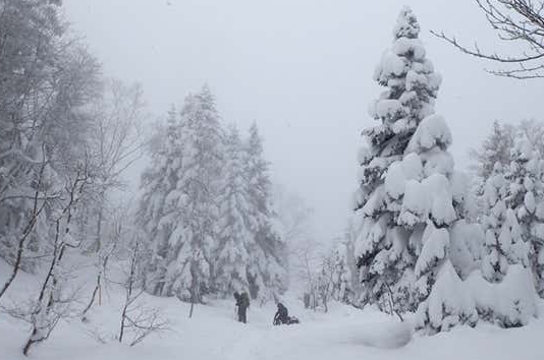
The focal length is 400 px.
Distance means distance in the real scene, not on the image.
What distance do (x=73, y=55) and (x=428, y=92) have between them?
16141 mm

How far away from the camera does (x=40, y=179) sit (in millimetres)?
7386

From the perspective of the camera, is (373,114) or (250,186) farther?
(250,186)

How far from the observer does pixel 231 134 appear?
29.6 m

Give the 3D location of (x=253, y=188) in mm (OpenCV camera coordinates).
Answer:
(-1450, 679, 30786)

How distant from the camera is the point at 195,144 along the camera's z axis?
25586 mm

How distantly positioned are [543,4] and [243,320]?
19.0 m

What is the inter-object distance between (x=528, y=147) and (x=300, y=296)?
135ft

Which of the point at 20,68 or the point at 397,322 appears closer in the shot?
the point at 397,322

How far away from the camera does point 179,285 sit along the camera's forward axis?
23390 millimetres

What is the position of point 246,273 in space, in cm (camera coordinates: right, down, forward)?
(-182, 655, 2793)

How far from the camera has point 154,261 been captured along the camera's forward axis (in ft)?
82.3

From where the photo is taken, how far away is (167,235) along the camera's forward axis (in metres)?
25.7

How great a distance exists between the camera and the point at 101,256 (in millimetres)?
12204

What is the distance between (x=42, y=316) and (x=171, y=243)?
56.0ft

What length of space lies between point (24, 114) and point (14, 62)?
10.6ft

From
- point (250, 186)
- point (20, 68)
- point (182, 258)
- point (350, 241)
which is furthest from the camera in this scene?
point (350, 241)

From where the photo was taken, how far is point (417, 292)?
10.4 m

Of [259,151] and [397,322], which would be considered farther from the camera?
[259,151]

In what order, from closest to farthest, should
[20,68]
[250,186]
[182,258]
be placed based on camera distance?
1. [20,68]
2. [182,258]
3. [250,186]

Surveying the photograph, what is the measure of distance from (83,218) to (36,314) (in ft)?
40.7

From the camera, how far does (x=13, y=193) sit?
15.0m

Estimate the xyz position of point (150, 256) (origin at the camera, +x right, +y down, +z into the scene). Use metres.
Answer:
(-7.51, 4.76, 24.66)
